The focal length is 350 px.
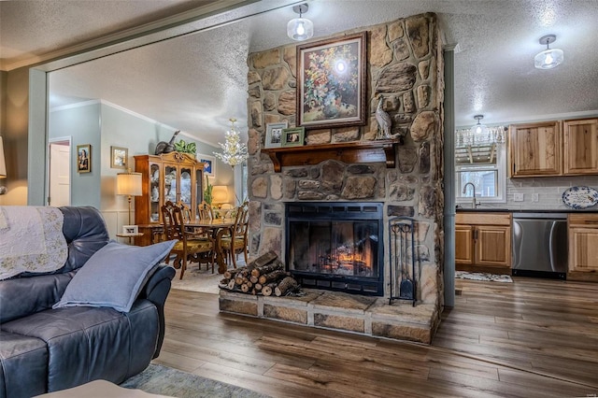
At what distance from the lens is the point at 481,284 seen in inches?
169

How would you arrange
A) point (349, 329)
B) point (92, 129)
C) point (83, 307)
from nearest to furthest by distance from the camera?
point (83, 307), point (349, 329), point (92, 129)

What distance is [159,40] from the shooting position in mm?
3088

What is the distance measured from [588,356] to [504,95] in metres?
3.28

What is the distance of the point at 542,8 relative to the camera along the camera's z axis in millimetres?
2658

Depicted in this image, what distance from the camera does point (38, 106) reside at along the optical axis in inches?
155

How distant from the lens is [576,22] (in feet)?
9.29

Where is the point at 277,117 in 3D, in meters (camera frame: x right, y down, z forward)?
(-0.22, -0.81, 3.45)

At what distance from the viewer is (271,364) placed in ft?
6.96

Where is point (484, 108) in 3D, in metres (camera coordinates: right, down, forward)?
(2.63, -1.28, 4.95)

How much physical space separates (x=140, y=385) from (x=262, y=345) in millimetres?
810

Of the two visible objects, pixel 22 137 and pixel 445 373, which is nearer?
pixel 445 373

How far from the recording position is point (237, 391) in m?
1.80

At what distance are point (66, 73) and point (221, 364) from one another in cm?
426

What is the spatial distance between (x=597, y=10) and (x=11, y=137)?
5727 millimetres

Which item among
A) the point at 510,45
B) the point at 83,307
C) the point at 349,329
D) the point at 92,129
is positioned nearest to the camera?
the point at 83,307

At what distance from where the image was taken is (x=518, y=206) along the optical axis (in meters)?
5.42

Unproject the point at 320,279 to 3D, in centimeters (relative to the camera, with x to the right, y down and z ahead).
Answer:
(19, 75, 323)

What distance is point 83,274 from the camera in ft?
6.43

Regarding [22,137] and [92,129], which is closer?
[22,137]

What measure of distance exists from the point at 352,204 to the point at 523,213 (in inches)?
122

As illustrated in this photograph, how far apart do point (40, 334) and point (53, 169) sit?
17.7 ft

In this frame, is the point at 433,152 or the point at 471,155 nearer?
the point at 433,152
